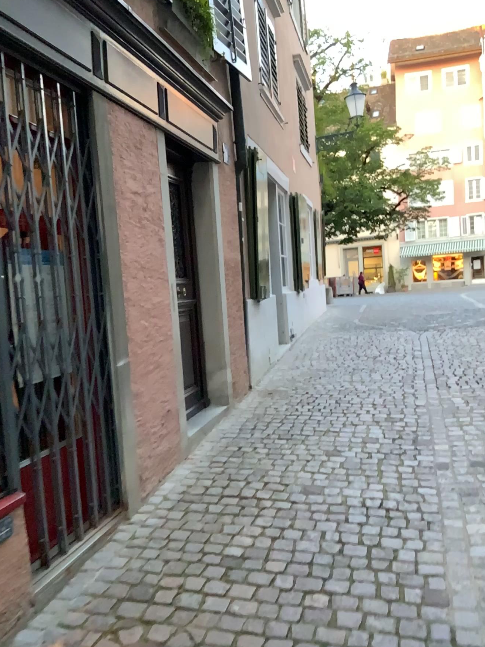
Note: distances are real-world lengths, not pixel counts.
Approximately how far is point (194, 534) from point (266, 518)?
370 millimetres

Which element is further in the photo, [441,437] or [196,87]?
[196,87]

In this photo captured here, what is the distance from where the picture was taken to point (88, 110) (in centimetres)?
292

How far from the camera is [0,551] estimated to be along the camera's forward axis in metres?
2.04

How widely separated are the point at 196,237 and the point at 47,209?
2.28m

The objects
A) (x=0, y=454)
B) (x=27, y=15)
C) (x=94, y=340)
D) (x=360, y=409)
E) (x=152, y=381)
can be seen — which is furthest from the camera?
(x=360, y=409)

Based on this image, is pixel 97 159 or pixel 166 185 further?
pixel 166 185

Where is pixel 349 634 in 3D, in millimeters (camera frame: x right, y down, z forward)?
(362, 1051, 2021)

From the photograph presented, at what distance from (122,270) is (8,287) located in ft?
2.79

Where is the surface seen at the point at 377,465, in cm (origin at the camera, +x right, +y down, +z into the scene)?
(79, 83, 351)

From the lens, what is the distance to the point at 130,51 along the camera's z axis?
3.20 m

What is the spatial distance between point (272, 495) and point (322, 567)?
29.8 inches

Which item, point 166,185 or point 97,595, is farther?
point 166,185

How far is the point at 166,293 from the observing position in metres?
3.75

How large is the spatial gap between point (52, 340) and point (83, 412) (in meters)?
0.40

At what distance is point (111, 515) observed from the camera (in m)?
2.91

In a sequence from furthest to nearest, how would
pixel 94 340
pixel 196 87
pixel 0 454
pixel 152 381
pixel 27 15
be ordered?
pixel 196 87
pixel 152 381
pixel 94 340
pixel 27 15
pixel 0 454

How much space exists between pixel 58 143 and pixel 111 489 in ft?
5.66

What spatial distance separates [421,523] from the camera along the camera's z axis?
277 cm

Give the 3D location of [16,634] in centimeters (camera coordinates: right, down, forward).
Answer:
(-79, 109, 208)

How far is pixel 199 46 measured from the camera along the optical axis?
4494 millimetres

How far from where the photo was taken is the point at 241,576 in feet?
7.89

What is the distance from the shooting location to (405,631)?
79.9 inches
